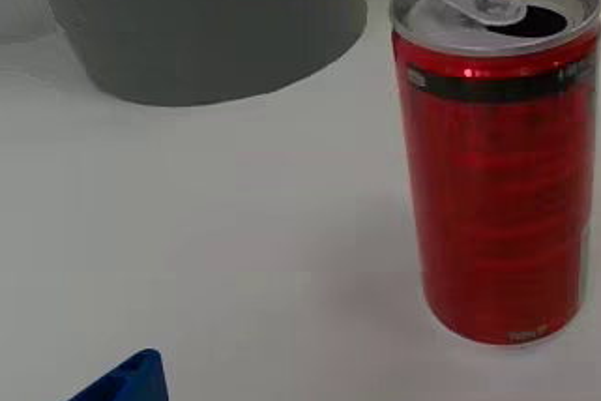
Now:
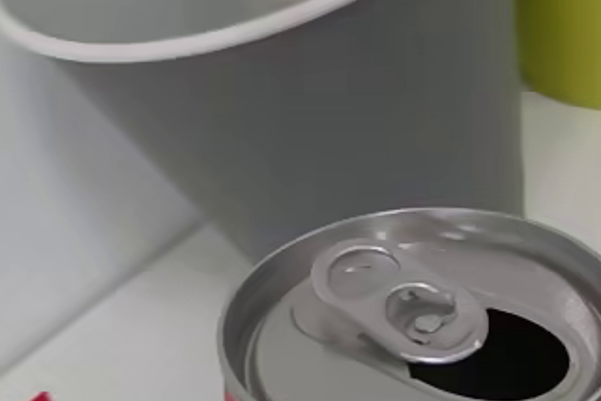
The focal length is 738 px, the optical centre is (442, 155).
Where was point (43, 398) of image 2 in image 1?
out of view
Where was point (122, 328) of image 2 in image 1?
out of view
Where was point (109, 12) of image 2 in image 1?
out of view
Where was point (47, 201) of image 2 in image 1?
out of view
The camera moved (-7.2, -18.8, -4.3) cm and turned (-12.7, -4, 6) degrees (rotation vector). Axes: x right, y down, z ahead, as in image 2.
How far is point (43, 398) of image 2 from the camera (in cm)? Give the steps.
In image 1: out of view, so can't triangulate
Depth ≈ 41.0 cm
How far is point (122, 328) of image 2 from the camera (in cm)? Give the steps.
In image 1: out of view, so can't triangulate
Depth ≈ 43.1 cm
